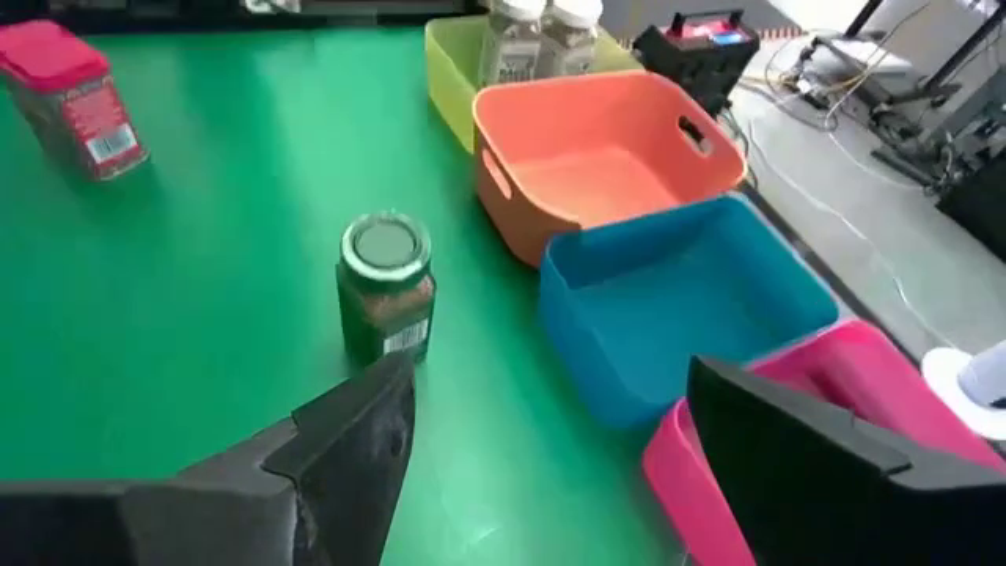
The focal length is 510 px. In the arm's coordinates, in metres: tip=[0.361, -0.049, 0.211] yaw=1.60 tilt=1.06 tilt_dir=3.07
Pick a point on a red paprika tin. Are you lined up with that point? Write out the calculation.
Red paprika tin: pixel (57, 71)
Going straight down, the gripper lands: below the picture
Error right in the picture ≈ -0.277 m
Error up in the picture ≈ 0.247 m
Picture right, in the arm's axes = (cos(yaw), sin(yaw)) = (cos(1.60), sin(1.60)) = (-0.029, 1.000)
Picture up, in the arm's axes = (-sin(yaw), cos(yaw)) = (-1.000, -0.029)
Move = error right × picture right + error up × picture up = -0.277 × (-0.029, 1.000) + 0.247 × (-1.000, -0.029) = (-0.239, -0.284) m
New position = tip + move = (0.361, -0.049) + (-0.239, -0.284) = (0.122, -0.333) m
Length of the move = √((-0.239)² + (-0.284)²) = 0.371 m
Lined up (within 0.02 m)? 0.371 ≥ 0.02, so no
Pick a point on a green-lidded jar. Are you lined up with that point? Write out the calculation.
Green-lidded jar: pixel (382, 274)
Going straight down, the gripper lands: below the picture
Error right in the picture ≈ -0.055 m
Error up in the picture ≈ 0.104 m
Picture right, in the arm's axes = (cos(yaw), sin(yaw)) = (cos(1.60), sin(1.60)) = (-0.029, 1.000)
Picture up, in the arm's axes = (-sin(yaw), cos(yaw)) = (-1.000, -0.029)
Move = error right × picture right + error up × picture up = -0.055 × (-0.029, 1.000) + 0.104 × (-1.000, -0.029) = (-0.102, -0.058) m
New position = tip + move = (0.361, -0.049) + (-0.102, -0.058) = (0.259, -0.107) m
Length of the move = √((-0.102)² + (-0.058)²) = 0.117 m
Lined up (within 0.02 m)? 0.117 ≥ 0.02, so no
